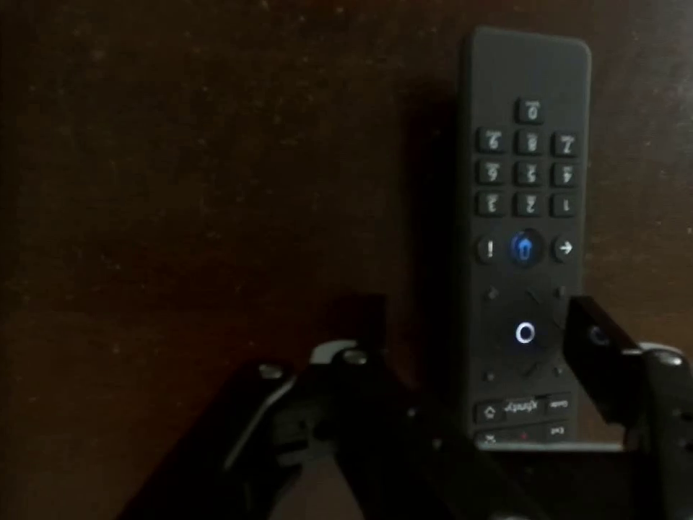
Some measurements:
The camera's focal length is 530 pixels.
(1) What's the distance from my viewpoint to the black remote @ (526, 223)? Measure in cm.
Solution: 16.2 cm
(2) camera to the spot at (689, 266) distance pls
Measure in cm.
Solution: 21.0 cm
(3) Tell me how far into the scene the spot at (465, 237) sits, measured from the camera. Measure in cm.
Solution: 15.8 cm
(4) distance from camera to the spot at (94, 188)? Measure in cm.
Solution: 15.3 cm
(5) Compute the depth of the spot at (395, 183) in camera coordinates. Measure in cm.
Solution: 17.7 cm
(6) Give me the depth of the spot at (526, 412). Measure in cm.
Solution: 16.4 cm
